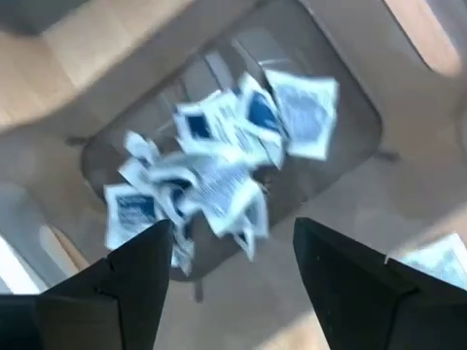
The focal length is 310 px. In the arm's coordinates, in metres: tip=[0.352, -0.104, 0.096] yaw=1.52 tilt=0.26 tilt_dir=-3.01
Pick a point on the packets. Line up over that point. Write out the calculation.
Packets: pixel (220, 164)
Where the gripper would land: (225, 195)
Gap right in the picture ≈ -0.003 m
Gap up in the picture ≈ 0.018 m
Picture right, in the arm's axes = (cos(yaw), sin(yaw)) = (cos(1.52), sin(1.52)) = (0.051, 0.999)
Picture up, in the arm's axes = (-sin(yaw), cos(yaw)) = (-0.999, 0.051)
Move = gap right × picture right + gap up × picture up = -0.003 × (0.051, 0.999) + 0.018 × (-0.999, 0.051) = (-0.018, -0.002) m
Target = tip + move = (0.352, -0.104) + (-0.018, -0.002) = (0.334, -0.106) m
Distance to move = √((-0.018)² + (-0.002)²) = 0.018 m
Lined up before moving (within 0.02 m)? 0.018 < 0.02, so yes
